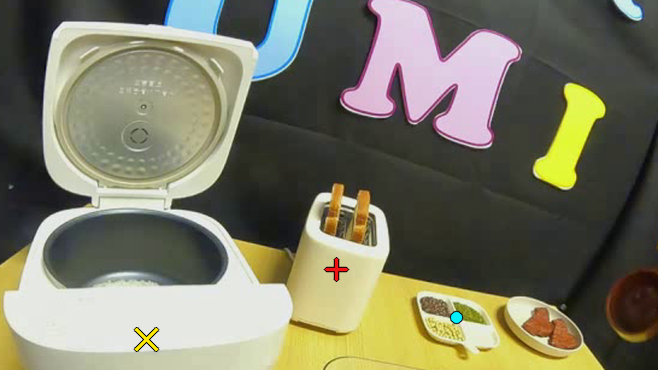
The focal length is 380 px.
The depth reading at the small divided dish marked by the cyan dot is 25.5 in.
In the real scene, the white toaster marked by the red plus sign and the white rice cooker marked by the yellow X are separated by 12.9 in, point to point.
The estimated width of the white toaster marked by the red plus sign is 5.0 in.
